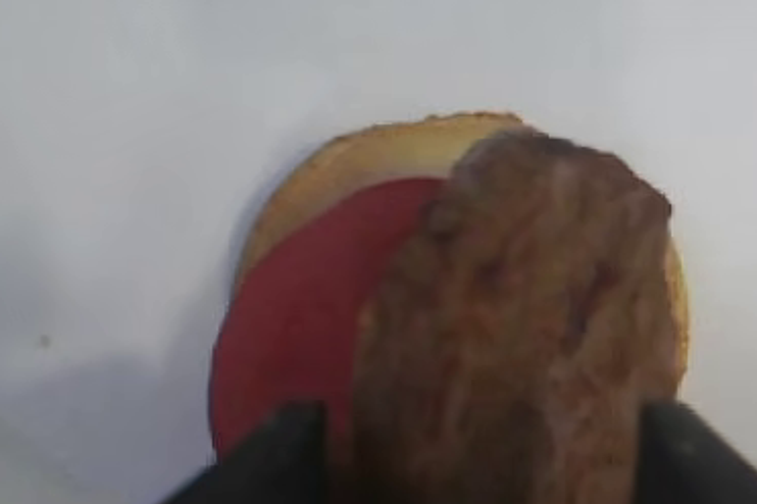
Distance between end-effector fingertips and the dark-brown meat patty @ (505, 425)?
8 millimeters.
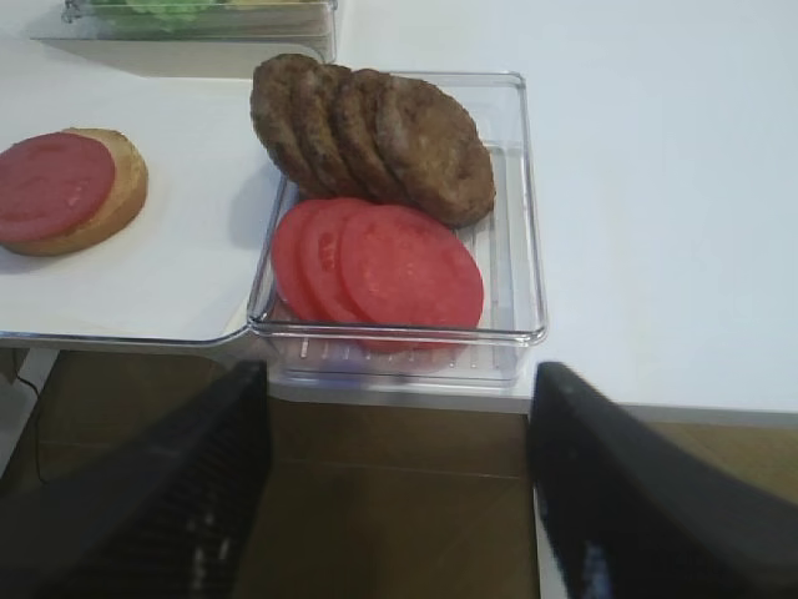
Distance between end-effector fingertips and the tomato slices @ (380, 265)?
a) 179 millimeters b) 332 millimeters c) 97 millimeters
a)
